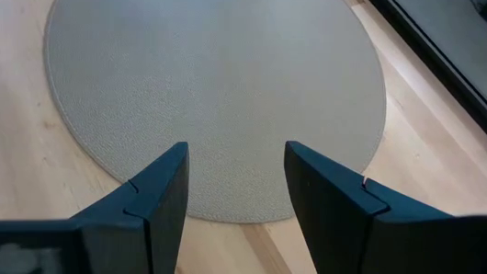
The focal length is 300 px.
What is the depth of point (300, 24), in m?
0.37
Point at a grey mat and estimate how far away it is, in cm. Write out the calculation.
Position in the image: (217, 63)
Opposite edges: (50, 85), (384, 85)
Size in pixels = 384 - 50 = 334 px
Physical size ≈ 36.0 cm
Depth = focal length · physical size / size in pixels = 300 · 36.0 / 334 = 32.3 cm
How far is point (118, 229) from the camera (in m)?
0.04
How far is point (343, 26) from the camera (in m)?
0.39
